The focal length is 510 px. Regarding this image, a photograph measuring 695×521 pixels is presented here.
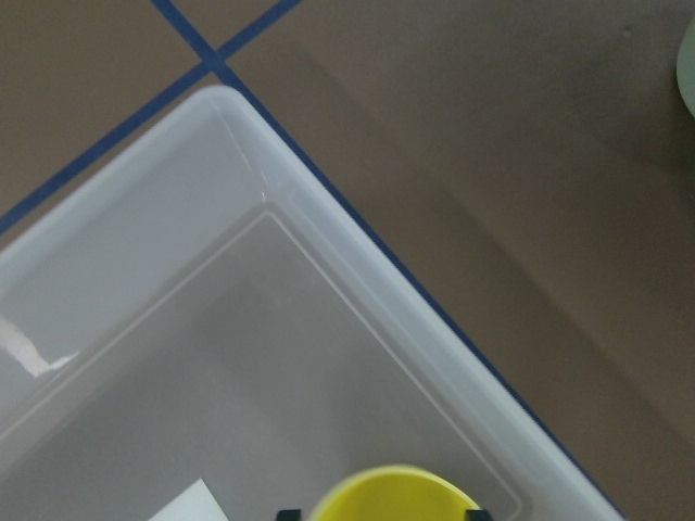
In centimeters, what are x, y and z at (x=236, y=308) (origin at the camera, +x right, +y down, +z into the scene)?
(-6.2, 2.5, 28.3)

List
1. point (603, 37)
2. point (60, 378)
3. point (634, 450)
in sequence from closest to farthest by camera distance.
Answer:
point (634, 450)
point (60, 378)
point (603, 37)

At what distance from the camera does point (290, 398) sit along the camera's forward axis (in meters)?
0.270

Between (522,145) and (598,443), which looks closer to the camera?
(598,443)

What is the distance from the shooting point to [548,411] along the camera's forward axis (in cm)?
26.3

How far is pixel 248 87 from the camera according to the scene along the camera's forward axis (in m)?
0.315

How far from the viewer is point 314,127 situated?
1.006 feet

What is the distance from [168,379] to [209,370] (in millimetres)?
22

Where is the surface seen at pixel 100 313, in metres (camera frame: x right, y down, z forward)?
(-0.132, 0.027, 0.270)

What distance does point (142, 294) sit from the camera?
0.280m

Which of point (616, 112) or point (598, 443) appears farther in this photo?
point (616, 112)

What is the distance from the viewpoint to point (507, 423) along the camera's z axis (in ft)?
0.592

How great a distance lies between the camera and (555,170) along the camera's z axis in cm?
29.2

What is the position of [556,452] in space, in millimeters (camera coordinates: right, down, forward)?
(69, 62, 166)

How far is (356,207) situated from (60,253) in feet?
0.502

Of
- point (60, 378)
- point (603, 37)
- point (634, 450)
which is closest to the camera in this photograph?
point (634, 450)

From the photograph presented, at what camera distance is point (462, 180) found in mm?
294

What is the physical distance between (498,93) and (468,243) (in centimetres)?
9.6

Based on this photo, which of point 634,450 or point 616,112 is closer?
point 634,450

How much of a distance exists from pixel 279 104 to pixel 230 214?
80 mm

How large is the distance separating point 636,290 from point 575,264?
35mm

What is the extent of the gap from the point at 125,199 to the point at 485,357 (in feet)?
0.634

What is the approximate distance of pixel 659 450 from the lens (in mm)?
255
